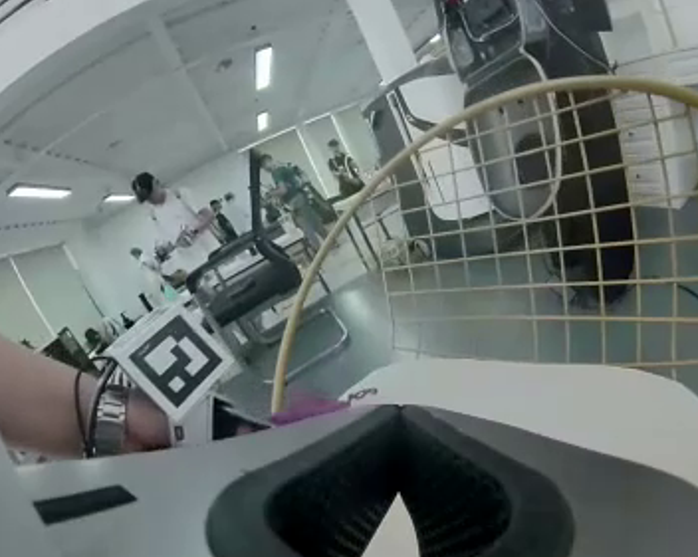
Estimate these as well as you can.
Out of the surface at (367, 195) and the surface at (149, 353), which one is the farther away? The surface at (367, 195).
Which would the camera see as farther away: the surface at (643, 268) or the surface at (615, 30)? The surface at (615, 30).
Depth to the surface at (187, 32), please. 89 in.
